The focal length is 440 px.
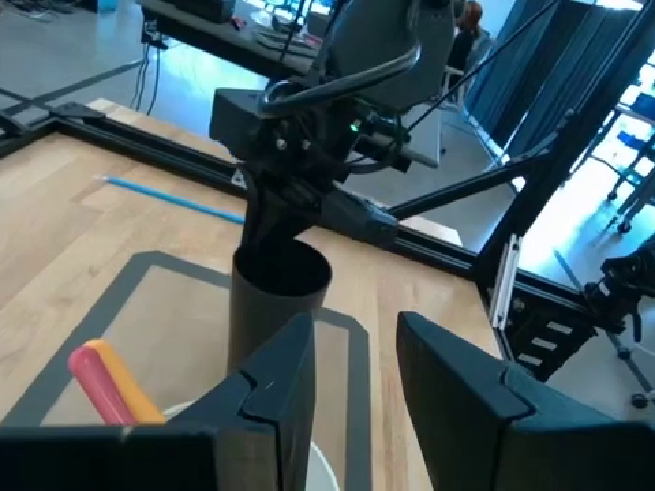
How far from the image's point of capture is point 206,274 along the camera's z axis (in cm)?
52.8

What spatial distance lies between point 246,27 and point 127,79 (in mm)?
2878

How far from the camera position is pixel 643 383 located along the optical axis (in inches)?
93.64

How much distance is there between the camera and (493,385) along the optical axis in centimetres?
6.9

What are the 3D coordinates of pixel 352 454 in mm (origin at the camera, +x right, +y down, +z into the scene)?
(23, 190, 399)

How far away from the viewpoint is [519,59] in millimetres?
4763

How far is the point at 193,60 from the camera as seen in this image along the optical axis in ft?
11.66

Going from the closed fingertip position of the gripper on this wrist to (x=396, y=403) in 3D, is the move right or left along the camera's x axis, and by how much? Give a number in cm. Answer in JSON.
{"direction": "right", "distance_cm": 6.7}

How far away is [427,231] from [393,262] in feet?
0.52

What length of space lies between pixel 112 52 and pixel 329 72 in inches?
170.24

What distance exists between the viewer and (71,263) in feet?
1.52

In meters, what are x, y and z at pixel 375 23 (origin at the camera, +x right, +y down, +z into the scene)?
(0.024, -0.113, 0.226)

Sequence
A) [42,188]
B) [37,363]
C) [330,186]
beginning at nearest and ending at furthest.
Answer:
[330,186] → [37,363] → [42,188]

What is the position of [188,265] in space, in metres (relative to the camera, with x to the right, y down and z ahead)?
(-0.168, 0.024, 0.530)

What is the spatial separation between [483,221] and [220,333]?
9.736 feet

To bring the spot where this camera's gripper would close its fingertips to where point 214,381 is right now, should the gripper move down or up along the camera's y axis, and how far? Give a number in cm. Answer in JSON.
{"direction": "down", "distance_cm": 10.8}

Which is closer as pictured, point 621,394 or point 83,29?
point 621,394

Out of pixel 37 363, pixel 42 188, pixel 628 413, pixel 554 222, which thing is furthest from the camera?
pixel 554 222

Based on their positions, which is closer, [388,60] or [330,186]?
[388,60]

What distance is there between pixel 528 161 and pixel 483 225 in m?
2.58

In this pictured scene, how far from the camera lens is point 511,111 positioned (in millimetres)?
4775

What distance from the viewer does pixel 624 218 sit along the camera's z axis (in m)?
4.01

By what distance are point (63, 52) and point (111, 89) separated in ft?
2.22

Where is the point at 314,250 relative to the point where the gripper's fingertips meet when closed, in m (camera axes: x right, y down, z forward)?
(-0.017, -0.016, 0.255)

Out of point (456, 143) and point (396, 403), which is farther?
point (456, 143)

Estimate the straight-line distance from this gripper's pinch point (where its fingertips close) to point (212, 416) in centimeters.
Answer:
5.5

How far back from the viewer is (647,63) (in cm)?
56.4
